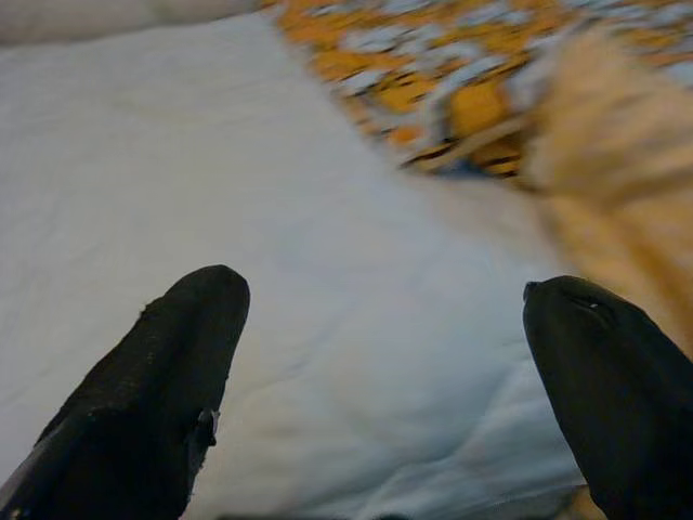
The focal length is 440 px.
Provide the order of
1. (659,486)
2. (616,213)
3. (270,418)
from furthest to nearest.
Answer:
(616,213), (270,418), (659,486)

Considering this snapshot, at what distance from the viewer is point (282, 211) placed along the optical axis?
17.27 inches

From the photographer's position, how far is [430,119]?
453 millimetres

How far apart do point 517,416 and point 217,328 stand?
29.5cm

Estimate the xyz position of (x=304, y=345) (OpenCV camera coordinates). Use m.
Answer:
(-0.034, 0.062, 0.324)

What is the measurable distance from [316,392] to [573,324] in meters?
0.25

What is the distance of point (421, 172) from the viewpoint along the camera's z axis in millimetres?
469

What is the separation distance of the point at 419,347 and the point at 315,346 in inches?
2.99

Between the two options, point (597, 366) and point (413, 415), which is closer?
point (597, 366)

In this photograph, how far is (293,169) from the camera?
1.634 ft

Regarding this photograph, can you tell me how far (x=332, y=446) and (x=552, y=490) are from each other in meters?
0.19

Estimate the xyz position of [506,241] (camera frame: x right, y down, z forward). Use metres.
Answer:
(0.135, -0.017, 0.386)

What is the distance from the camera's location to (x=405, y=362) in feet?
1.04

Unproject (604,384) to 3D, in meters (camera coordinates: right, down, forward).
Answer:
(0.041, 0.020, 0.072)

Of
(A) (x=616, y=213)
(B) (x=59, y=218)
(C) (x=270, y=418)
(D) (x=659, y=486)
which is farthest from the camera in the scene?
(B) (x=59, y=218)

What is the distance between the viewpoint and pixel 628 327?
0.236 feet

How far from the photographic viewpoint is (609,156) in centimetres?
33.1

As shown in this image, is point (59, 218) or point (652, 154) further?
point (59, 218)

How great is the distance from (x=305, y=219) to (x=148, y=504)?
14.64 inches

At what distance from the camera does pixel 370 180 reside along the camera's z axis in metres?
0.47

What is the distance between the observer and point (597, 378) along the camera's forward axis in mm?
74

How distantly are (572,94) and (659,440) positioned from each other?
34.6cm

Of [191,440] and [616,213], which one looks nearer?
[191,440]
